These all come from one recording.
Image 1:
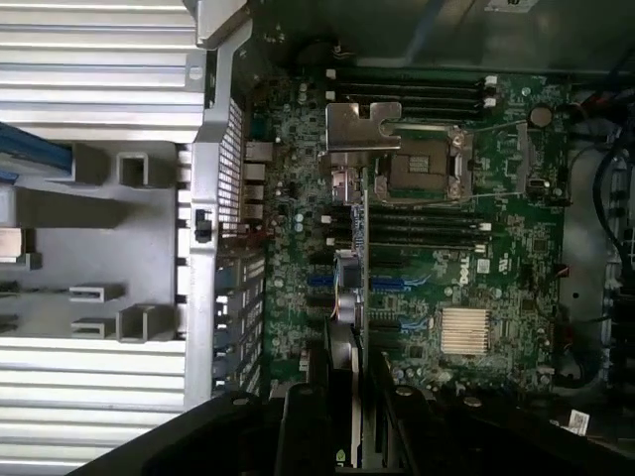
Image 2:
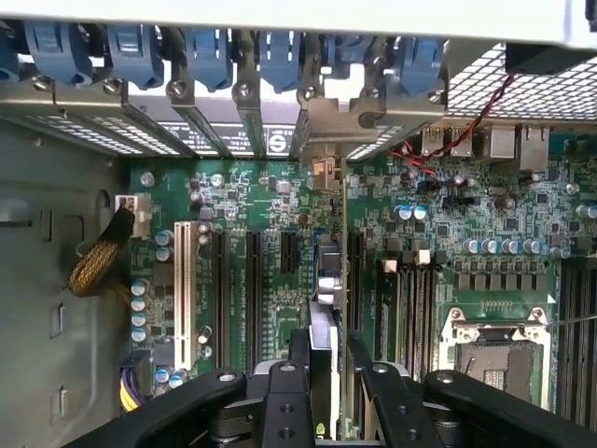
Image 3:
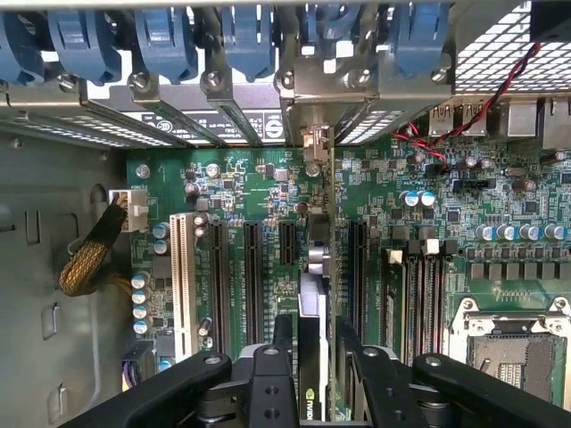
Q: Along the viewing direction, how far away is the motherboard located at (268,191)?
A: About 20.7 cm.
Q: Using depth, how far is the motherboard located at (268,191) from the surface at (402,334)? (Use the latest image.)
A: About 11.8 cm.
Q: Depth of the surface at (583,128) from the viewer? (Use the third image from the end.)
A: About 37.2 cm.
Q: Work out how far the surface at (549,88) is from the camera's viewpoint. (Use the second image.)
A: About 14.5 cm.
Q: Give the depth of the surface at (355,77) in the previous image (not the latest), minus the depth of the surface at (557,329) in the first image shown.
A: -25.7 cm.
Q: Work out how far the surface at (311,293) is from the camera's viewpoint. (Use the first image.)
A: About 38.1 cm.
